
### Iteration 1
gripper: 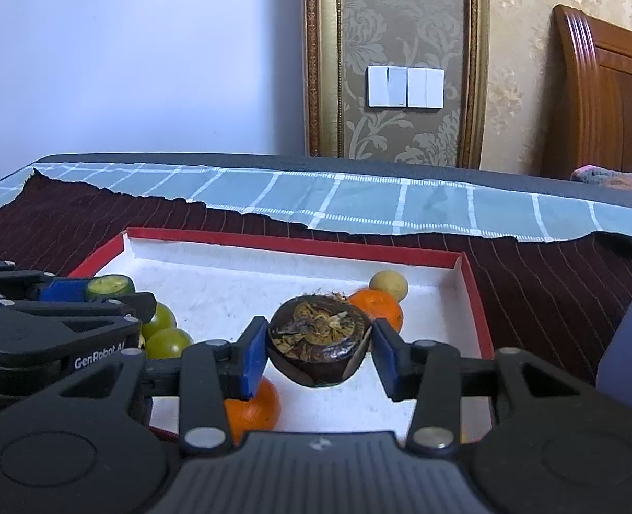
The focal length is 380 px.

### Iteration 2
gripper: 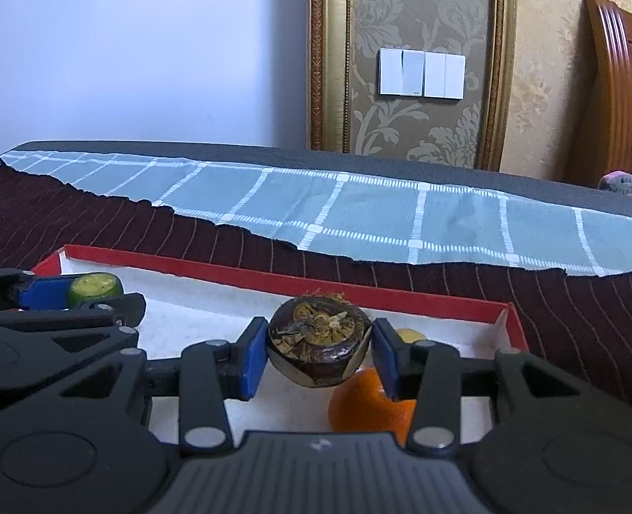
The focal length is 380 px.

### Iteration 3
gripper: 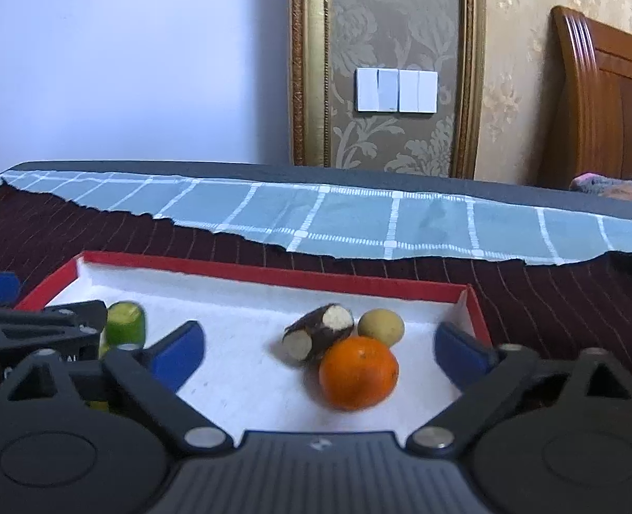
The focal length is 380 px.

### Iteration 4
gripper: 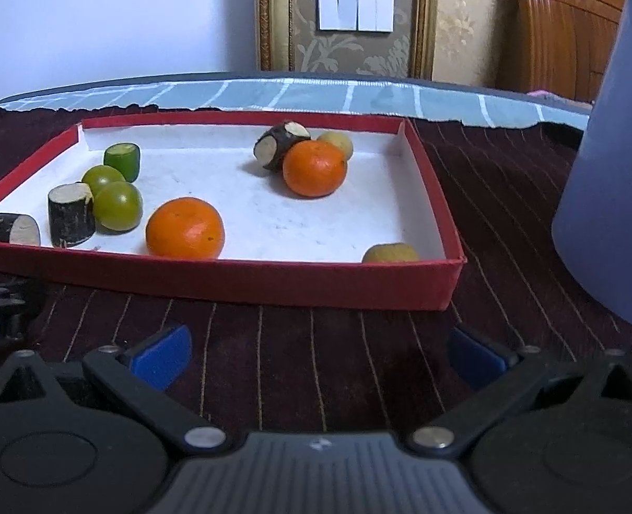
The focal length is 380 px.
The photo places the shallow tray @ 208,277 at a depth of 7 inches.
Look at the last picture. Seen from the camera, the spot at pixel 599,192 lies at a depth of 7 inches.
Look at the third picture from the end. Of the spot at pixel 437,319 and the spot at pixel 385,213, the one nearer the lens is the spot at pixel 437,319.
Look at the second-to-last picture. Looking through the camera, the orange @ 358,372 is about 8 inches away.
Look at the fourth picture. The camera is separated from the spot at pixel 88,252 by 7 inches.
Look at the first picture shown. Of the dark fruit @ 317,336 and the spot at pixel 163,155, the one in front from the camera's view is the dark fruit @ 317,336.
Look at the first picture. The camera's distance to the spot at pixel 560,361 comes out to 9 inches.
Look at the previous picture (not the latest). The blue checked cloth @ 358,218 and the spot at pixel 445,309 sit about 7 inches from each other.
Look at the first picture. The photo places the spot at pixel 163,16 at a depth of 30 inches.
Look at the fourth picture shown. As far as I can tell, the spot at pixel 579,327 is 7 inches from the camera.
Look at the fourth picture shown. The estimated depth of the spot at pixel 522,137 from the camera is 15 inches.
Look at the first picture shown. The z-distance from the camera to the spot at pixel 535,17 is 29 inches.
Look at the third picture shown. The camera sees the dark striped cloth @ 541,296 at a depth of 11 inches.
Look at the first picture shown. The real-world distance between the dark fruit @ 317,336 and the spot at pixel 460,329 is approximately 7 inches.
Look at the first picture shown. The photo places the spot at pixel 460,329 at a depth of 11 inches.
